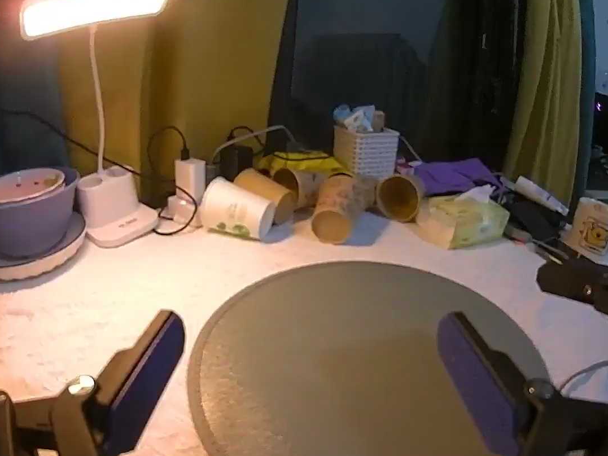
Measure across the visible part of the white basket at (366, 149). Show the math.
Actual size: about 12.1 cm
Opposite edges: (334, 150), (397, 154)
Apparent size = sqrt((397 - 334)^2 + (154 - 150)^2) = 63 px
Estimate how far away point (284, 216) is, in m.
0.50
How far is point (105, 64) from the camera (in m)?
0.36
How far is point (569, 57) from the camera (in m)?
0.85
